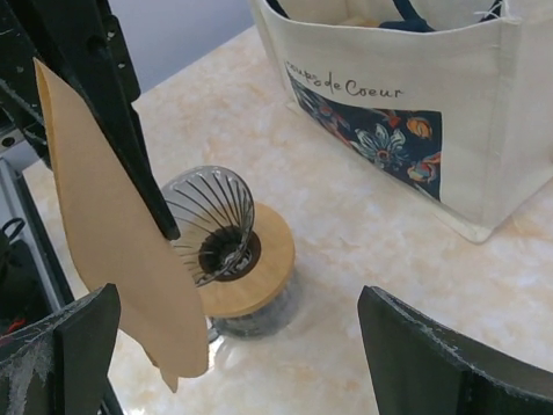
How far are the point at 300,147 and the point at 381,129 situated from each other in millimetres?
172

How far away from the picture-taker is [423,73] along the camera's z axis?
365 millimetres

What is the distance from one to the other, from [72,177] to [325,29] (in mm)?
277

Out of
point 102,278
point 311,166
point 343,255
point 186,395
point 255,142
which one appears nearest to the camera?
point 102,278

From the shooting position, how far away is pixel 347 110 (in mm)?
464

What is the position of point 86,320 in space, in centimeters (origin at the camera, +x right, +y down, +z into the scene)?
(-4.9, 2.9, 11.4)

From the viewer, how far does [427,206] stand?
0.530 meters

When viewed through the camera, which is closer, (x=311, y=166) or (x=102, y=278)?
(x=102, y=278)

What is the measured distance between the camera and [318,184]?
58.3cm

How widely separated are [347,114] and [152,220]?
32.6 centimetres

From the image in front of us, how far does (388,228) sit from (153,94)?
47.0 centimetres

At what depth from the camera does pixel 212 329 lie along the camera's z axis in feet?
1.550

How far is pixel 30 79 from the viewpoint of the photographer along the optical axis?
0.159 m

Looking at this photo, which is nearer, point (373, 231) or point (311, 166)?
point (373, 231)

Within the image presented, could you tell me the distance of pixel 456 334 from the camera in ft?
0.344

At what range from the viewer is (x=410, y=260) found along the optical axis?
0.496 m

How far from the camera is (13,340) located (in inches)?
3.67

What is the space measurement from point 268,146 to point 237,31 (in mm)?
346

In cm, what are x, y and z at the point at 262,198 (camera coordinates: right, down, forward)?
(-1.9, -1.1, 58.9)

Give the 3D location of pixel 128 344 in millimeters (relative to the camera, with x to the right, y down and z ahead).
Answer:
(-171, 158, 504)

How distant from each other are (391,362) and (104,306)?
0.270 ft

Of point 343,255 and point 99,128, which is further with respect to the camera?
point 343,255

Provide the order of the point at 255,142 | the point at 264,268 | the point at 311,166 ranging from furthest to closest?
the point at 255,142, the point at 311,166, the point at 264,268
